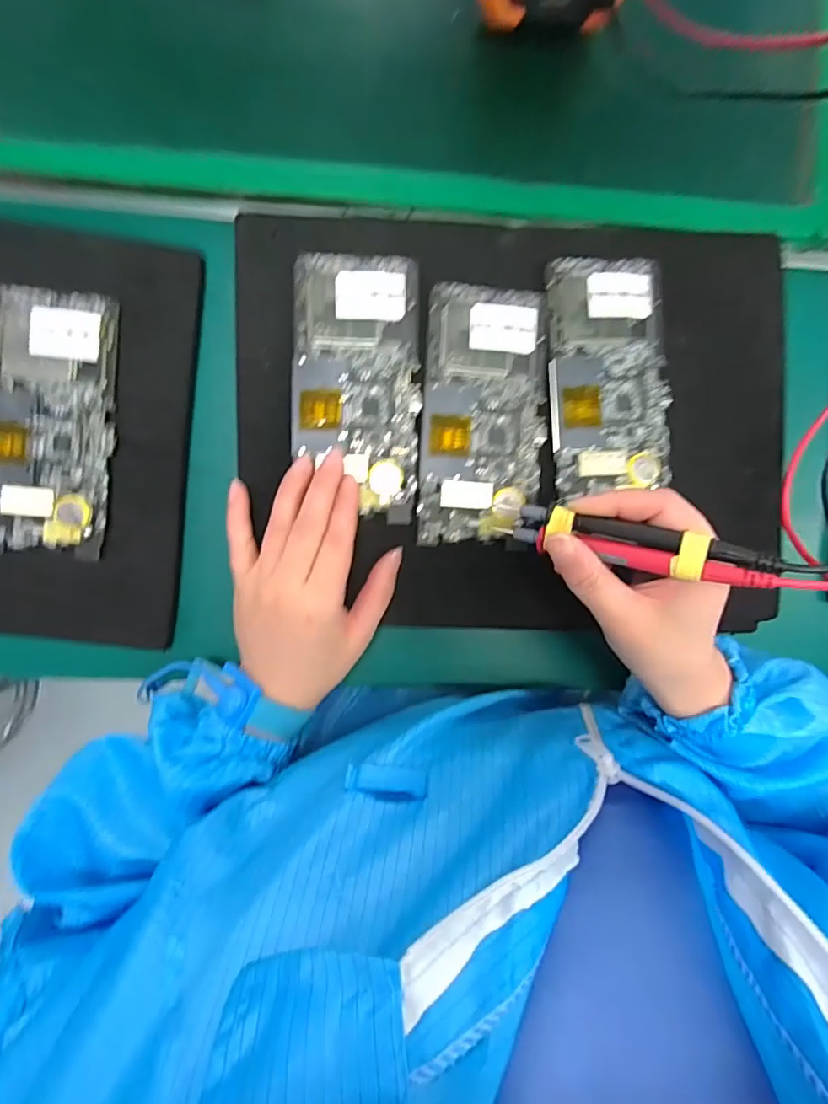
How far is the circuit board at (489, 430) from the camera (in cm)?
31.1
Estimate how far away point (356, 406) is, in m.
0.301
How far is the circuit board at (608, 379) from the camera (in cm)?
31.5
